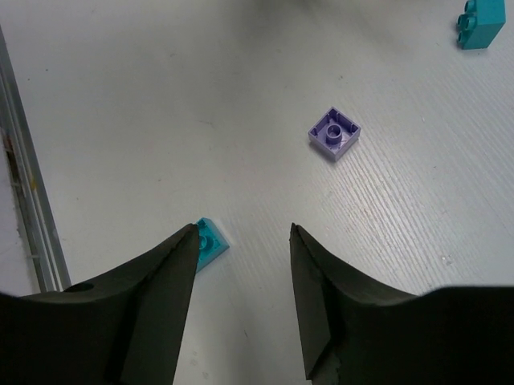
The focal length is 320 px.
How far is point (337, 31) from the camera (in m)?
0.307
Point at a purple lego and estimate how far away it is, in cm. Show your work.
Location: (334, 134)
Endpoints: (319, 149), (348, 119)
Apparent span = √((348 − 319)² + (149 − 119)²) = 42 px
Real span ≈ 3.5 cm
Distance = focal length × real span ÷ apparent span = 320 × 3.5 ÷ 42 = 26.7 cm
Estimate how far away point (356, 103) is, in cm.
29.0
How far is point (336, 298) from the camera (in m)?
0.069
